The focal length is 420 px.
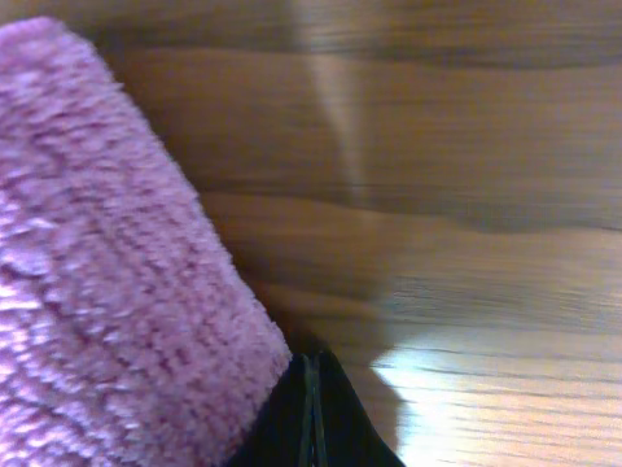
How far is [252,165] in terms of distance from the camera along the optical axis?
0.243 ft

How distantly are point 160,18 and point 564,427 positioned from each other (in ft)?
0.364

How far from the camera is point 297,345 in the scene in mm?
94

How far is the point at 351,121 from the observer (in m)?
0.066

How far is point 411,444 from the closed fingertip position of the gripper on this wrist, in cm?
3.2

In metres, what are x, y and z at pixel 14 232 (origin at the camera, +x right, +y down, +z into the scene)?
(-0.042, 0.000, 0.059)

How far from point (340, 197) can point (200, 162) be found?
2.6cm

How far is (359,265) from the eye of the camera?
0.080 metres

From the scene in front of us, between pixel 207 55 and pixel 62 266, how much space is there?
0.039 m

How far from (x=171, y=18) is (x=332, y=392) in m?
0.067

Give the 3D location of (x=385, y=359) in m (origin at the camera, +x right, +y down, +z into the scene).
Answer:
(0.016, 0.027, 0.091)

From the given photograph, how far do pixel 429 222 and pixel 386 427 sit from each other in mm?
57

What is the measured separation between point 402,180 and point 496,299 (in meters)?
0.029

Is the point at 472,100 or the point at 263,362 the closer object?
the point at 472,100

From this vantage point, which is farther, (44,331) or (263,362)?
(263,362)

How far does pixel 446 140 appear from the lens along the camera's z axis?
0.065 meters

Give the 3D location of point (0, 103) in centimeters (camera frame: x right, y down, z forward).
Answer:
(-4.4, -1.8, 5.9)

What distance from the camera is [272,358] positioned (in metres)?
0.086

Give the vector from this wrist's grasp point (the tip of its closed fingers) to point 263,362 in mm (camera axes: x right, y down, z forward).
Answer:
(-8, -9, -11)

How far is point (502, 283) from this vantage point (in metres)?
0.075

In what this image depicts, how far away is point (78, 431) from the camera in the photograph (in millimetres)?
64

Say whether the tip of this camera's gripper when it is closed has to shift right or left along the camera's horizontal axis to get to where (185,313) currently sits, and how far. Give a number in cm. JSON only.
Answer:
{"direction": "left", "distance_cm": 2.1}

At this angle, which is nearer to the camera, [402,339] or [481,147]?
[481,147]

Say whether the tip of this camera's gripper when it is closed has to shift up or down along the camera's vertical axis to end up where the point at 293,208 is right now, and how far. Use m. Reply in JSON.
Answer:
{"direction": "up", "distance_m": 0.039}

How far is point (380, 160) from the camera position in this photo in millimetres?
69
